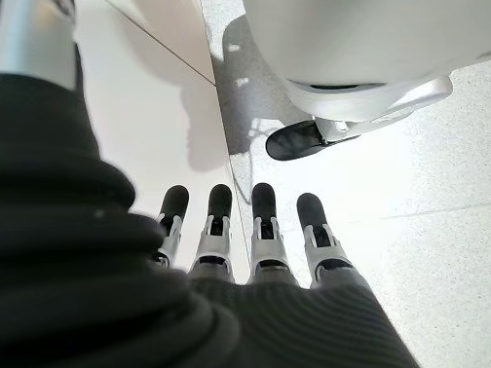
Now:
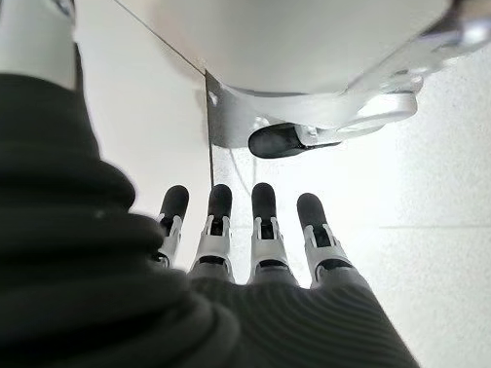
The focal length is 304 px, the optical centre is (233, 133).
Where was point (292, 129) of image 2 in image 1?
[313, 127]
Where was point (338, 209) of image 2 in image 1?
[366, 201]
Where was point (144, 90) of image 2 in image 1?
[167, 106]
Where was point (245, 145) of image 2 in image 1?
[262, 148]
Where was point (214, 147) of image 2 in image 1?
[232, 154]
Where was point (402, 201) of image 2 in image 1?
[430, 184]
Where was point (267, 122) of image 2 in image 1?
[281, 122]
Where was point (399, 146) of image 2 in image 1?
[419, 129]
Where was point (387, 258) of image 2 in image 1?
[423, 244]
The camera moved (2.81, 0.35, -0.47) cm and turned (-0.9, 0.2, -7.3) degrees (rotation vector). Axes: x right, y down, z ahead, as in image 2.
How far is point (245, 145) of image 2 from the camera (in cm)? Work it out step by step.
Match in image 1: (262, 148)
Lens distortion: small
Without the rotation = (262, 148) rotated by (0.9, -0.2, 7.3) degrees = (259, 147)
Disparity in x = 259 - 245 = 14 px
Pixels from centre = 259 - 233 = 26 px
Depth = (focal length × move right - pixels from centre × move ahead) / disparity = (304 × 2.81 - 26 × (-0.47)) / 14 = (854.24 - (-12.22)) / 14 = 866.46 / 14 = 61.9 cm
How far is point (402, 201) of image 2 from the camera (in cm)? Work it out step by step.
Match in image 1: (430, 184)
Lens distortion: too large to triangulate
Estimated depth ≈ 56.4 cm
